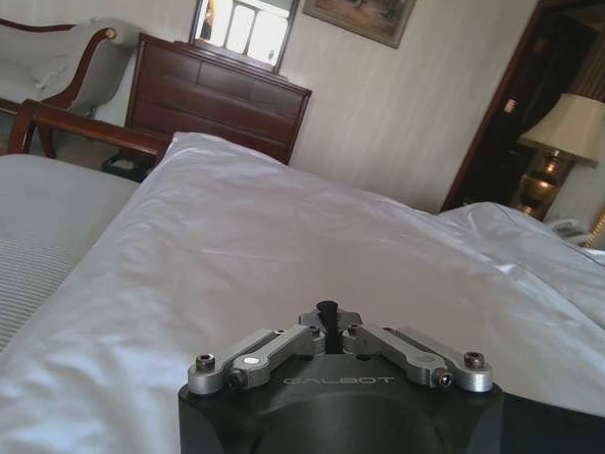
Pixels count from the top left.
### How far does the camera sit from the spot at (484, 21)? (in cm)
Roughly 319.6 centimeters.

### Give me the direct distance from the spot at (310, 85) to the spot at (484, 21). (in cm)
That's roughly 147.8 centimeters.

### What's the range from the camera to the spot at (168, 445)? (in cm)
Its depth is about 32.4 centimeters.

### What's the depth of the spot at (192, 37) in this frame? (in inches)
Somewhere near 114.9 inches.

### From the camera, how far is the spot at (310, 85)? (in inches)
That's 126.5 inches.

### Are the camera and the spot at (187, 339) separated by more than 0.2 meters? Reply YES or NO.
YES

